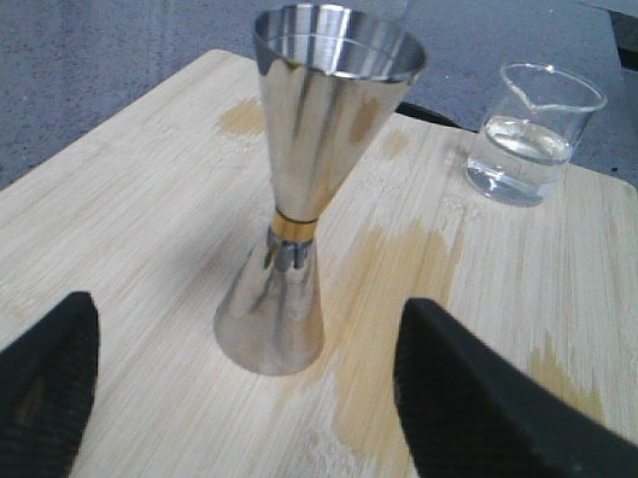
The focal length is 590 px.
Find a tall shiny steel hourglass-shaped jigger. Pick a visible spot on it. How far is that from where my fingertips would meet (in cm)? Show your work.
Where the fingertips would meet: at (250, 335), depth: about 11.6 cm
Tall shiny steel hourglass-shaped jigger: at (312, 97), depth: about 14.9 cm
Ahead = object depth - fingertip depth = 14.9 - 11.6 = 3.3 cm
Right of the fingertips: about 1.6 cm
Down from the fingertips: about -5.0 cm
Distance = sqrt(ahead^2 + right^2 + down^2) = sqrt(3.3^2 + 1.6^2 + (-5.0)^2) = 6.2 cm
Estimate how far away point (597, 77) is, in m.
0.538
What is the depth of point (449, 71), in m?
0.496
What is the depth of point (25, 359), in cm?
8.6
